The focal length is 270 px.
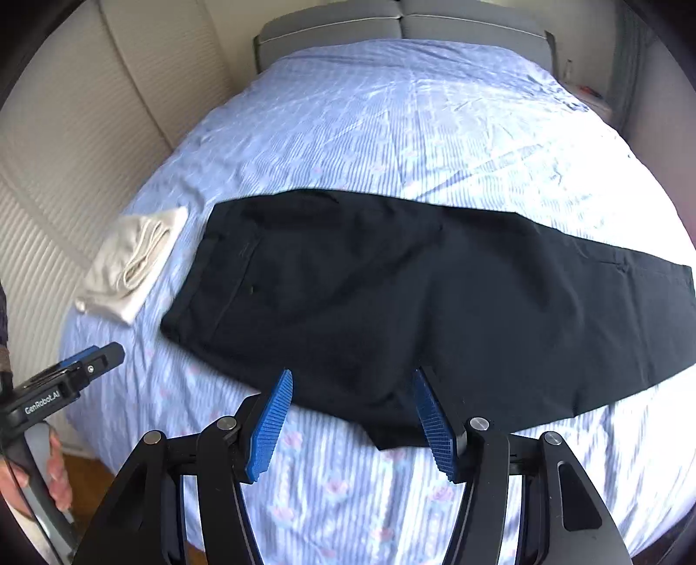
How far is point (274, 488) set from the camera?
223 millimetres

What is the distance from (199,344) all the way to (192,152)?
68.8cm

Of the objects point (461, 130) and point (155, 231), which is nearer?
point (155, 231)

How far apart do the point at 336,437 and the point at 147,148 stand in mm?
1703

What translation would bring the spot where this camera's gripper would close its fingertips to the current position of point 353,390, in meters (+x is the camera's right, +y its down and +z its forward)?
(0.000, 0.048, 0.110)

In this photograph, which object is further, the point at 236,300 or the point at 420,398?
the point at 236,300

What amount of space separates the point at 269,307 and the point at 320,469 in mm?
185

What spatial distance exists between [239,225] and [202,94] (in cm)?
182.6

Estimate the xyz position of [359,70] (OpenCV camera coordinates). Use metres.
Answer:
(0.027, -0.874, 0.746)

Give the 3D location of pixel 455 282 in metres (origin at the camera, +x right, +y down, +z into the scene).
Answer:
(0.111, -0.018, 0.275)

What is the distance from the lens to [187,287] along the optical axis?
0.327 meters

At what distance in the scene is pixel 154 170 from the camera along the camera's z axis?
1.113 metres

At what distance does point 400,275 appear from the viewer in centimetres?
28.8

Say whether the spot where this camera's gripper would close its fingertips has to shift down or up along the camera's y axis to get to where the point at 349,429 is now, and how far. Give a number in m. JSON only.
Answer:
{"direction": "down", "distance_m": 0.092}

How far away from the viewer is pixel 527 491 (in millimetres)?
55

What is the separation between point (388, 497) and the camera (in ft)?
0.671

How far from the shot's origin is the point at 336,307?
282mm

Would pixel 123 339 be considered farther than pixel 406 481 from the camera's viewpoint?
Yes

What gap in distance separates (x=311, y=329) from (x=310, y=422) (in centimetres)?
9.6

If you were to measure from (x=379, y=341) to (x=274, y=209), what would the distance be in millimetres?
235

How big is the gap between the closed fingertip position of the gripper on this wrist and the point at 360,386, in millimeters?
119

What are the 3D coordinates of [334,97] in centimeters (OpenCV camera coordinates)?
(-5.0, -56.7, 59.9)

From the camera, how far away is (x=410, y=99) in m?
0.525

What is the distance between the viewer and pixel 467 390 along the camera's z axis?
223mm

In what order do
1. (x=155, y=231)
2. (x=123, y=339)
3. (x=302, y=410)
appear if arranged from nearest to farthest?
1. (x=302, y=410)
2. (x=123, y=339)
3. (x=155, y=231)

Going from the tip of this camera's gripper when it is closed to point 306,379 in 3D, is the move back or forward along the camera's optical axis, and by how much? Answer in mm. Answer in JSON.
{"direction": "forward", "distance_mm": 121}

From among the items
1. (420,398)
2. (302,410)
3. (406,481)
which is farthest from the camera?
(302,410)
